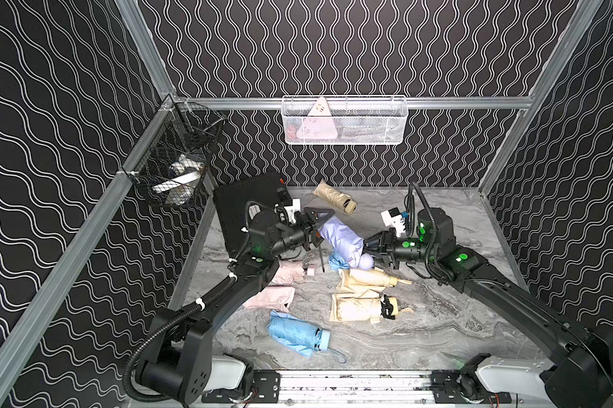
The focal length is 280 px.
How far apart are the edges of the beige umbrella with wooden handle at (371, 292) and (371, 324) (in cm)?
9.3
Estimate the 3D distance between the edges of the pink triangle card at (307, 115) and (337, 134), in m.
0.12
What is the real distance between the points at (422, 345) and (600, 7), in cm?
101.6
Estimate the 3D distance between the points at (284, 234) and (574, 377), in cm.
57.6
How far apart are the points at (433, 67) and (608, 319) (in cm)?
82.1
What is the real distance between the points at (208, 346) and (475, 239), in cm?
96.5
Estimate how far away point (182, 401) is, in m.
0.42
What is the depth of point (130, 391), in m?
0.40
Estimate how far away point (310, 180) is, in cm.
125.4
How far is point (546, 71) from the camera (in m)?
0.88
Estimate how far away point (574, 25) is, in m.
0.77
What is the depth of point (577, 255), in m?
0.76
